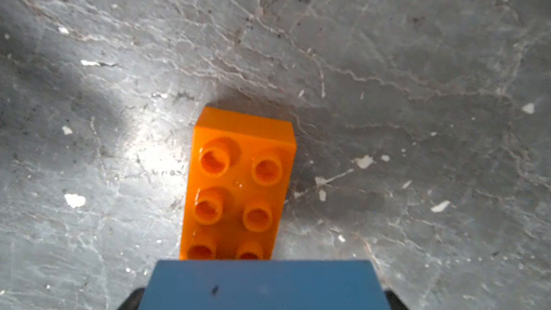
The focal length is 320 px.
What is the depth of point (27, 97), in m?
0.112
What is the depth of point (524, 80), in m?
0.111
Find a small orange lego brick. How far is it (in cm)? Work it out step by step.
Pixel: (243, 147)
Edge pixels: (188, 182), (285, 193)
Size in pixels = sqrt((285 - 188)^2 + (193 - 182)^2) = 98 px
True size: about 3.1 cm
Distance from the camera = focal length * true size / size in pixels = 320 * 3.1 / 98 = 10.1 cm
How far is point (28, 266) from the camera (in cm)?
13.6
